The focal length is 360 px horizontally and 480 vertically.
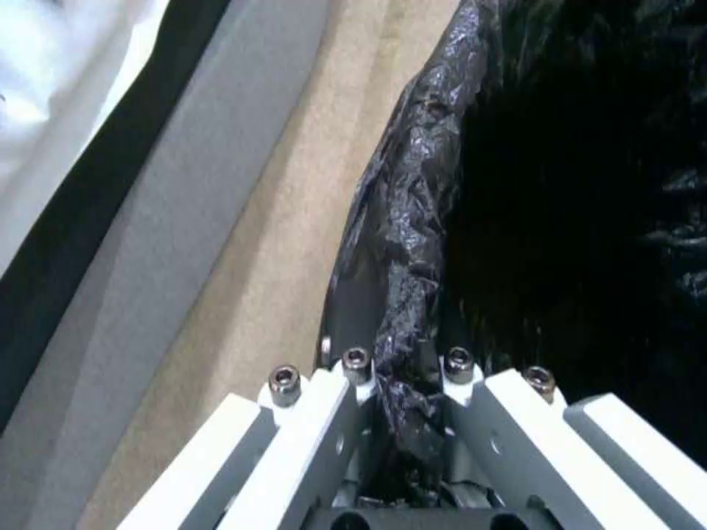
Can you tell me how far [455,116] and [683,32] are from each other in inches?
4.73

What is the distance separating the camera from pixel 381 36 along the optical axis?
0.725m

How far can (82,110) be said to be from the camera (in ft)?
0.930

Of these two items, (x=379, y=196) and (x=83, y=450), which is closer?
(x=379, y=196)

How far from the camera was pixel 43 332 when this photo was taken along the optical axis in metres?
0.317

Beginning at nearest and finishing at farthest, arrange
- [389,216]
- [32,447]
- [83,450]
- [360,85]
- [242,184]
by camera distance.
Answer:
[389,216] → [32,447] → [83,450] → [242,184] → [360,85]

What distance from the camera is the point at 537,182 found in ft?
0.635

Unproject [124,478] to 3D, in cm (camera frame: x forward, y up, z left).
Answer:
(45.9, -20.4, 29.9)

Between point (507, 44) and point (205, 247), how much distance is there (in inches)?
19.26

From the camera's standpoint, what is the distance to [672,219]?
178 mm

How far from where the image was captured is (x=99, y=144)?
12.87 inches

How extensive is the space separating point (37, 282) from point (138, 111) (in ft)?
0.508

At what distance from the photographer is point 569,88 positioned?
0.171 metres

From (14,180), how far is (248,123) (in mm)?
351

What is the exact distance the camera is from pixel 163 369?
1.677ft

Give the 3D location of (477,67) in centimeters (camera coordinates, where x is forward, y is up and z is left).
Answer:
(13.3, 5.6, -4.5)

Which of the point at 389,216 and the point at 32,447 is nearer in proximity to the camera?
the point at 389,216
